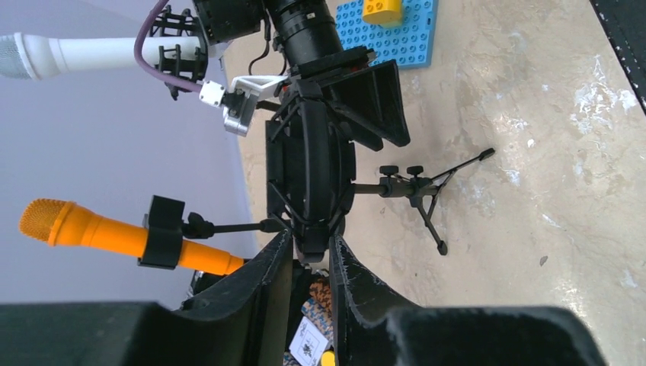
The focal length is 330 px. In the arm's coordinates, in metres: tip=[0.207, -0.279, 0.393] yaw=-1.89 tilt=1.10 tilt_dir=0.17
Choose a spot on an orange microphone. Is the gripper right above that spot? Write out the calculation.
Orange microphone: pixel (59, 223)
Where the gripper would land: (516, 219)
Gap right in the image ~ -0.320 m
Gap up in the image ~ -0.004 m
Image right, in the arm's axes = (cos(yaw), sin(yaw)) = (cos(-1.89), sin(-1.89)) = (-0.314, -0.949)
Image up, in the arm's axes = (-sin(yaw), cos(yaw)) = (0.949, -0.314)
Move = gap right * image right + gap up * image up = -0.320 * (-0.314, -0.949) + (-0.004) * (0.949, -0.314) = (0.097, 0.305) m
New position = tip + move = (0.207, -0.279) + (0.097, 0.305) = (0.304, 0.026) m
Length of the move = sqrt(0.097**2 + 0.305**2) = 0.320 m
Lined up (within 0.02 m)? 0.320 >= 0.02, so no
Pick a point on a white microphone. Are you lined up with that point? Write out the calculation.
White microphone: pixel (36, 57)
Where the gripper would land: (516, 219)
Gap right in the image ~ -0.354 m
Gap up in the image ~ 0.174 m
Image right, in the arm's axes = (cos(yaw), sin(yaw)) = (cos(-1.89), sin(-1.89)) = (-0.314, -0.949)
Image up, in the arm's axes = (-sin(yaw), cos(yaw)) = (0.949, -0.314)
Move = gap right * image right + gap up * image up = -0.354 * (-0.314, -0.949) + 0.174 * (0.949, -0.314) = (0.276, 0.281) m
New position = tip + move = (0.207, -0.279) + (0.276, 0.281) = (0.483, 0.002) m
Length of the move = sqrt(0.276**2 + 0.281**2) = 0.394 m
Lined up (within 0.02 m)? 0.394 >= 0.02, so no
